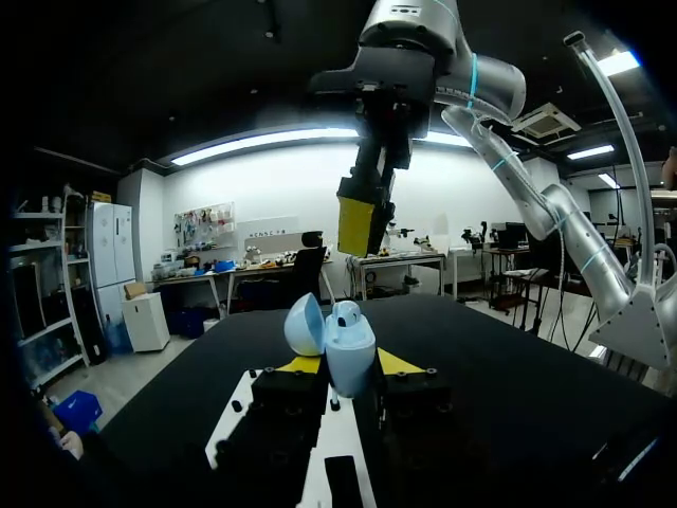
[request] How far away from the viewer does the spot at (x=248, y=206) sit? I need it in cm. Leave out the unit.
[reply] 287.7
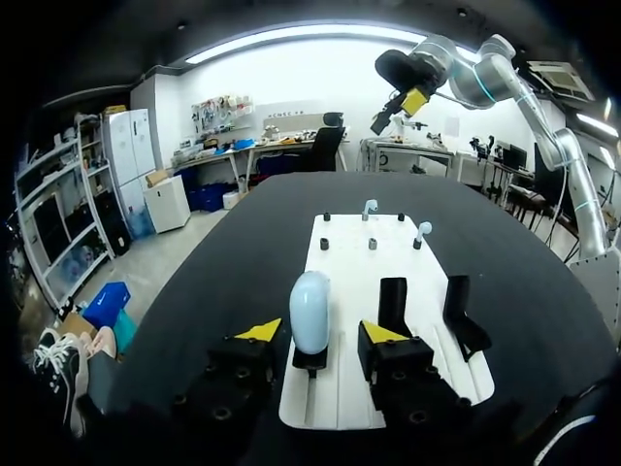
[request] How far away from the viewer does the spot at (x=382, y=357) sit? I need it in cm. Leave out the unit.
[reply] 6.6
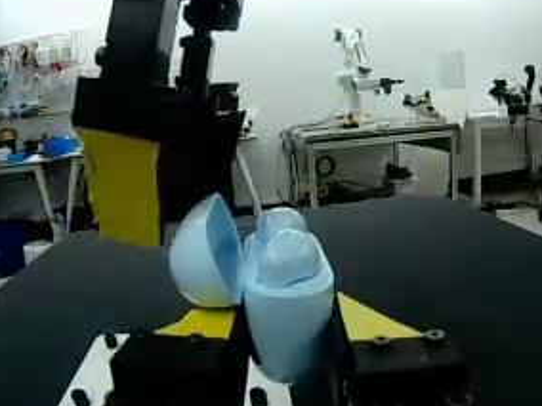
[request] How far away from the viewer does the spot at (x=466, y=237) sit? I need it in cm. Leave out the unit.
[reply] 48.7
